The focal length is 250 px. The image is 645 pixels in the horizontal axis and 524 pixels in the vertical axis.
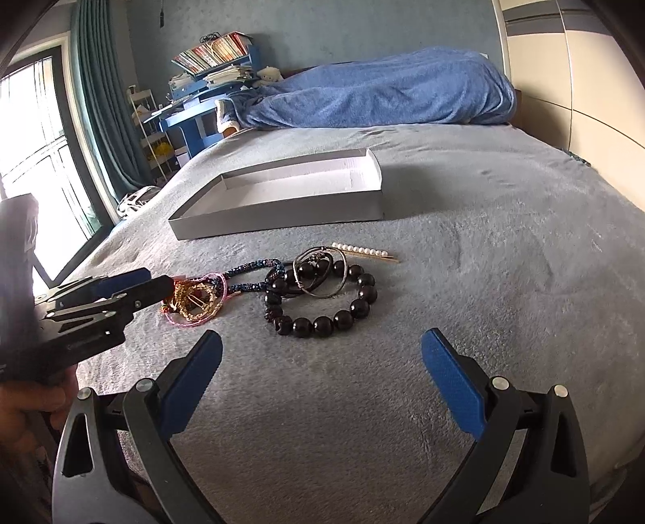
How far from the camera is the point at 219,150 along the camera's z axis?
30.24 inches

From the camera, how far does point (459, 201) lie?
284 mm

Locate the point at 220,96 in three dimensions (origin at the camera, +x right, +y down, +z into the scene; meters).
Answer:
(-0.624, -1.062, 1.212)

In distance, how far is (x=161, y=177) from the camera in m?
1.84

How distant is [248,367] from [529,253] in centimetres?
27.4

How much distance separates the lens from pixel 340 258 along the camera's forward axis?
23.3 cm

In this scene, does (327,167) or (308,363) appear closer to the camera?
(308,363)

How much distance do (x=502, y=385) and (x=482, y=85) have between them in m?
1.12

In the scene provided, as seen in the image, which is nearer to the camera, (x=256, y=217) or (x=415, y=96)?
(x=256, y=217)

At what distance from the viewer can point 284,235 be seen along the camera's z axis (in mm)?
283

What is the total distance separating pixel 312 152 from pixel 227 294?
47.2cm

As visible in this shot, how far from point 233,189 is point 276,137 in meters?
0.53

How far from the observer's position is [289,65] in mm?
1396

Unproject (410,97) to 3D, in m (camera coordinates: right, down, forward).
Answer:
(0.384, -0.704, 0.822)

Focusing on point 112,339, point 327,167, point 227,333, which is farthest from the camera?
point 327,167

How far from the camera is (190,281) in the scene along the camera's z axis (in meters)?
0.23

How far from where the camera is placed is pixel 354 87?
0.89 meters

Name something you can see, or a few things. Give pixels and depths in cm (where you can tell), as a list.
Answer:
- blue blanket (383, 92): 84.5 cm
- dark bead bracelet (322, 302)
- pearl hairpin (365, 252): 23.0 cm
